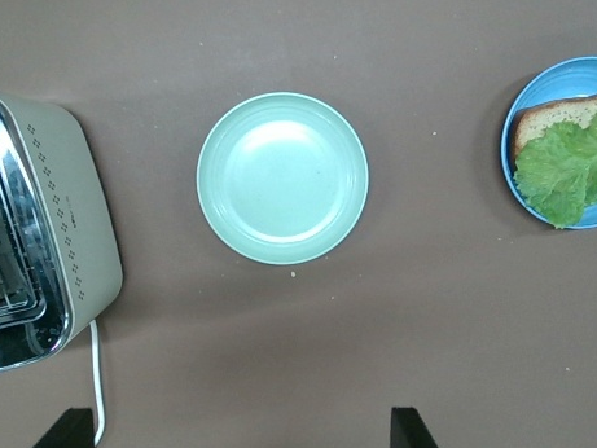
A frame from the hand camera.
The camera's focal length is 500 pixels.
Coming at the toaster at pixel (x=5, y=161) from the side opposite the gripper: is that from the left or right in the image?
left
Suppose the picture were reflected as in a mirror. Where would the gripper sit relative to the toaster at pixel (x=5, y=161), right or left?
left
